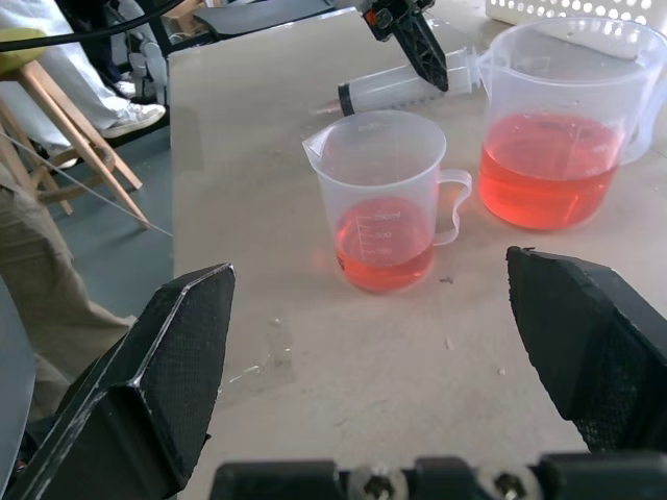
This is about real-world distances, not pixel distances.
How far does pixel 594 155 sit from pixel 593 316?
20.5 cm

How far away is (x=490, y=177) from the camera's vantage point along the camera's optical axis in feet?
0.922

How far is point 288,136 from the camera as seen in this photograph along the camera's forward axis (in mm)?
399

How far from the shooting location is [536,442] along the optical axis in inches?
7.20

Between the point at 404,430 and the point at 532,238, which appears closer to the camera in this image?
the point at 404,430

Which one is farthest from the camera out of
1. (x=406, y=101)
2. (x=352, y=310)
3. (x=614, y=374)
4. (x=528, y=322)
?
(x=406, y=101)

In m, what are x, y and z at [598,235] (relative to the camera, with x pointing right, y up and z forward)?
(0.175, 0.008, 0.261)

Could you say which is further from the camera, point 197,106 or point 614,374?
point 197,106

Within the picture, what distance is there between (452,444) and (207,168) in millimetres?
306

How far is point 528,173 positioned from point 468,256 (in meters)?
0.063

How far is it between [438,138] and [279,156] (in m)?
0.182

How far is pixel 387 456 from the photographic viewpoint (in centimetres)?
19.0

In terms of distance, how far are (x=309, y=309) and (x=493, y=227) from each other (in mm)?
137

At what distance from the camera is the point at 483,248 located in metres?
0.269

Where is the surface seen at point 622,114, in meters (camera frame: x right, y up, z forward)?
(0.159, 0.072, 0.217)

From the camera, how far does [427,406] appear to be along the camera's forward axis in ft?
0.667

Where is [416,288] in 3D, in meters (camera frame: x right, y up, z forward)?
(0.056, -0.025, 0.256)

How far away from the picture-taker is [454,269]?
0.261 meters

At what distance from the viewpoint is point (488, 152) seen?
0.910 feet

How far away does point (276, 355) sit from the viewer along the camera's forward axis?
238 millimetres

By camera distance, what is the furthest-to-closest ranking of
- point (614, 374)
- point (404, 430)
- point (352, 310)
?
point (352, 310) > point (404, 430) > point (614, 374)

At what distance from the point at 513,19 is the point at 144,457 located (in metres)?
0.606
